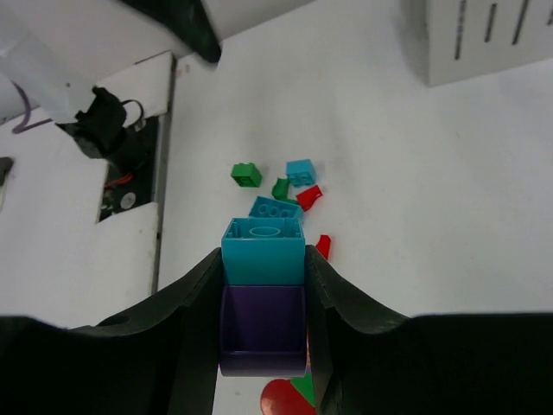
> need width of the green brick seen at (246, 175)
I need it in cm.
About 4.2 cm.
